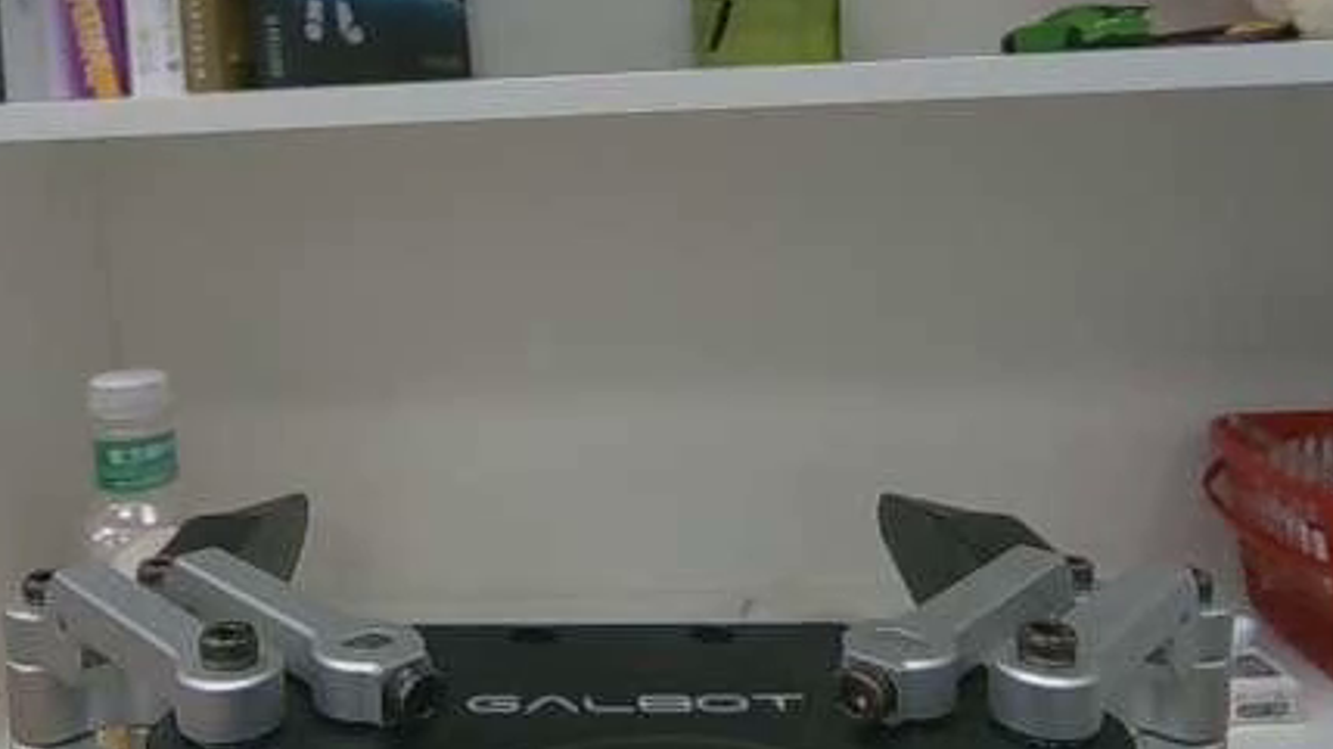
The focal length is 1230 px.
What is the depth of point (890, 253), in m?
0.795
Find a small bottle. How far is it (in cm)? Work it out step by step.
Position in the image: (132, 529)
Endpoints: (94, 470), (174, 473)
Span in the image = √((174 − 94)² + (473 − 470)²) = 80 px
Actual span ≈ 4.0 cm
Depth = focal length × actual span ÷ span in the image = 1230 × 4.0 ÷ 80 = 61.5 cm
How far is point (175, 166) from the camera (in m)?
0.827
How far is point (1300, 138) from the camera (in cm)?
76.6
